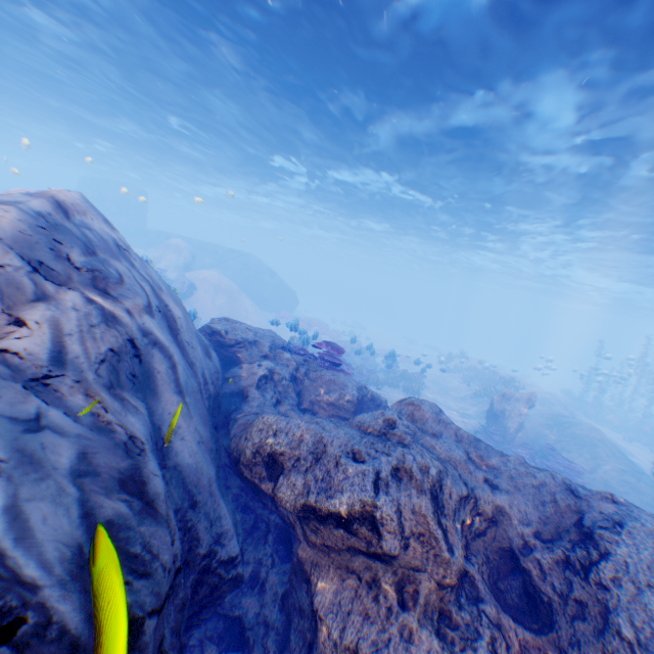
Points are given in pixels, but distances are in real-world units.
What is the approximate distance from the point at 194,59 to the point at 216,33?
8.26 ft

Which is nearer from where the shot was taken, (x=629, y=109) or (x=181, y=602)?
(x=181, y=602)

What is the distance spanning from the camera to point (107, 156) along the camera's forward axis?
35312 millimetres

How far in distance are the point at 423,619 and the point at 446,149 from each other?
55.4 feet

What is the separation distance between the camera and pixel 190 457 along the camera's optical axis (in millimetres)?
3811

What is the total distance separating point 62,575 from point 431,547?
3164 millimetres

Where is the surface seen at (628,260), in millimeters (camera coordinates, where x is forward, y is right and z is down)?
(24188, 22336, -4951)

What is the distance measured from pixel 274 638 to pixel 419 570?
2329 mm

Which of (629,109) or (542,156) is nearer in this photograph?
(629,109)

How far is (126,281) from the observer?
4.31m

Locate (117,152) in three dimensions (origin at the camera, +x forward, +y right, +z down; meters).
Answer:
(32.38, -20.79, -17.25)

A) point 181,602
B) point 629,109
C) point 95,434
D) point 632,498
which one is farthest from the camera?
point 632,498

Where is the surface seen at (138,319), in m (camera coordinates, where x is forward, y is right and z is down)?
(3.96, -2.28, -0.09)

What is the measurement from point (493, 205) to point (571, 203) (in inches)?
166

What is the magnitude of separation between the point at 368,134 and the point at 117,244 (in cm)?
1424

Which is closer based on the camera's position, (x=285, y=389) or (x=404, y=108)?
(x=285, y=389)

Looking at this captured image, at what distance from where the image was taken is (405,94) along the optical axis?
39.2ft

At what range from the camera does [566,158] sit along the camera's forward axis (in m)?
13.3

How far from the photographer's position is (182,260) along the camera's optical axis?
29.4 m

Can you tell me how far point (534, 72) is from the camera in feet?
30.9

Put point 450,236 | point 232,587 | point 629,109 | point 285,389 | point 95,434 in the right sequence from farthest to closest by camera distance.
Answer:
point 450,236 → point 629,109 → point 285,389 → point 232,587 → point 95,434

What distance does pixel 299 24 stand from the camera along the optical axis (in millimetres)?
9922

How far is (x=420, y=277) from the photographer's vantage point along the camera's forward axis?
77.5m
